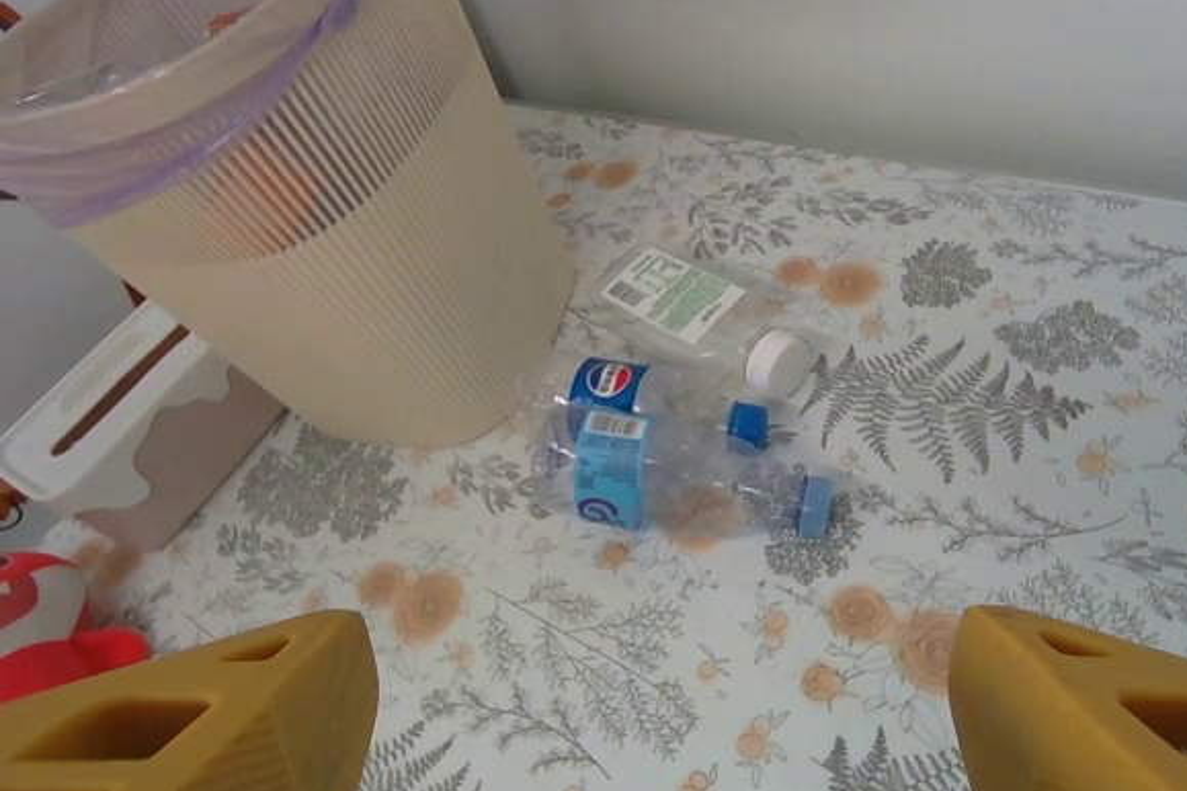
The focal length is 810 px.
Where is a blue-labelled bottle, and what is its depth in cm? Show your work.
Location: (622, 470)
Opposite edges: (534, 458), (833, 498)
Span in pixels = √((833 − 534)² + (498 − 458)²) = 302 px
Physical span ≈ 16.5 cm
Depth = focal length × physical span ÷ span in pixels = 810 × 16.5 ÷ 302 = 44.3 cm
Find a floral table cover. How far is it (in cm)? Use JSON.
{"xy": [1054, 402], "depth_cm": 44.5}
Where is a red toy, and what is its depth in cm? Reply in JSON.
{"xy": [52, 648], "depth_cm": 49.1}
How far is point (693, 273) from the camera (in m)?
0.543
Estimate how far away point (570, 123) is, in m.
0.802
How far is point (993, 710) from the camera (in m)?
0.084
